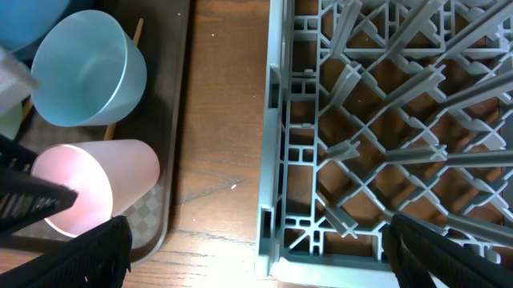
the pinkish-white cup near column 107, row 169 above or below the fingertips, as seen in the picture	above
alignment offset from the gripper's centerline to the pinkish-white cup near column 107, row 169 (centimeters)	11 left, then 3 down
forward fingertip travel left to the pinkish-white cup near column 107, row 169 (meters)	0.10
